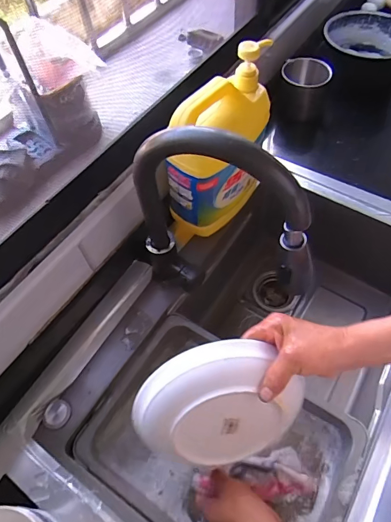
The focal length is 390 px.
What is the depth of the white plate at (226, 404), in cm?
43.1
